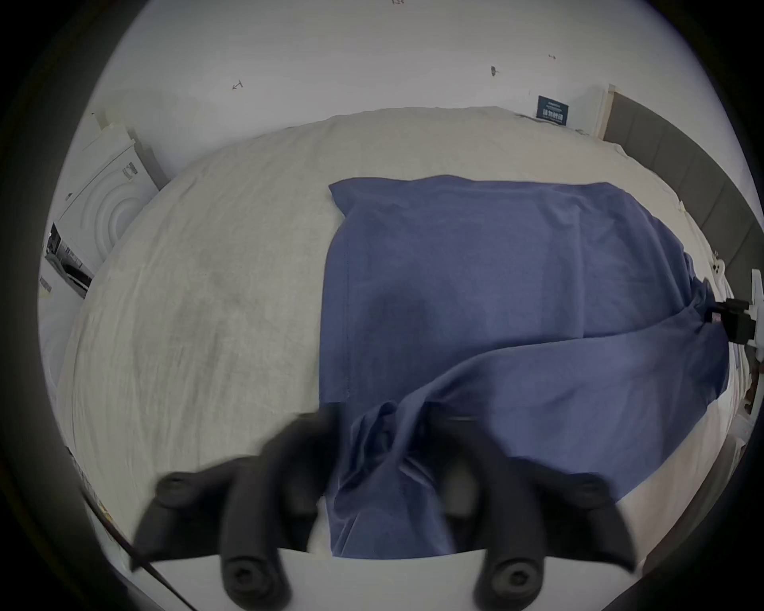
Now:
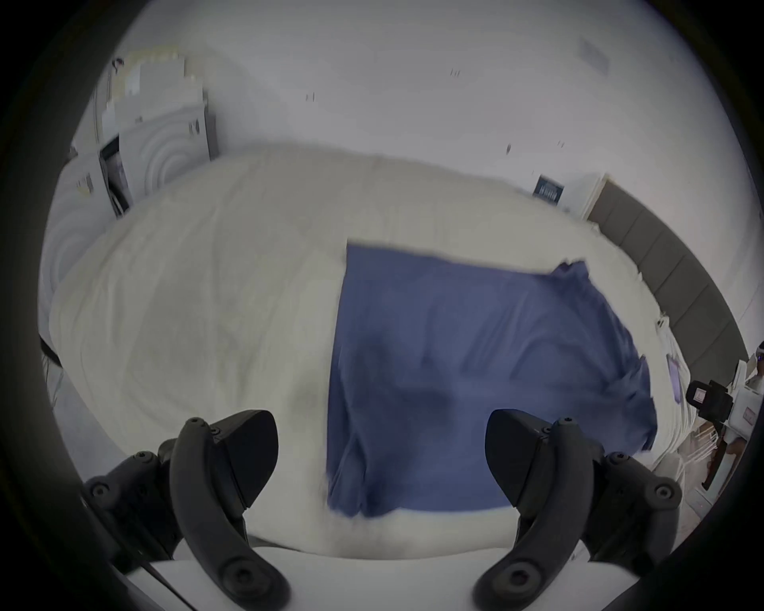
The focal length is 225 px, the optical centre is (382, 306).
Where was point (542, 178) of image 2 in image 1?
[542, 98]
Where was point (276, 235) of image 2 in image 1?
[187, 301]
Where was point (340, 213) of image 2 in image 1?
[270, 222]
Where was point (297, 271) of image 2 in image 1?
[211, 375]
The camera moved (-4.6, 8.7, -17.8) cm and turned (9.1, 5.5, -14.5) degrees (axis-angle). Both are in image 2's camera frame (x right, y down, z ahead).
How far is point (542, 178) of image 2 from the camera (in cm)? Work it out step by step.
Same point in image 1: (542, 98)
Lens distortion: too large to triangulate
Estimated depth ~ 86.1 cm
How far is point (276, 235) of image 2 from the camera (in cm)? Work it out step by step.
Same point in image 1: (187, 301)
Lens distortion: too large to triangulate
Estimated depth ~ 34.7 cm
